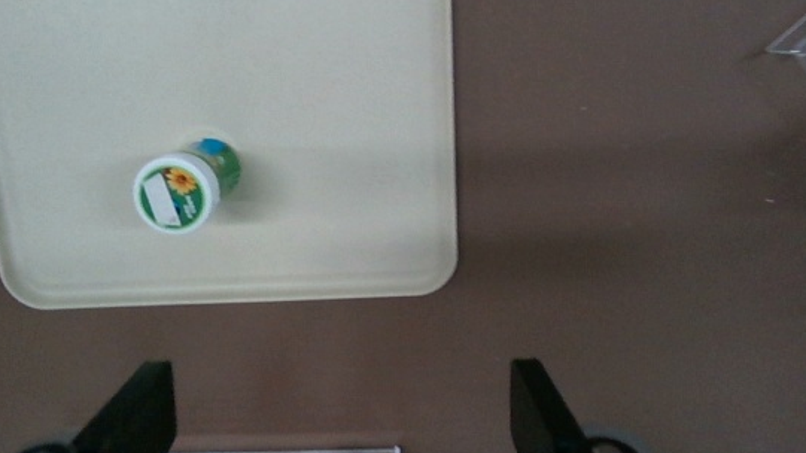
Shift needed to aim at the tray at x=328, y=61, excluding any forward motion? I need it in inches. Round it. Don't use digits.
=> one inch left, four inches up
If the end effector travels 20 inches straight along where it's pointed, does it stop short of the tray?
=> nope
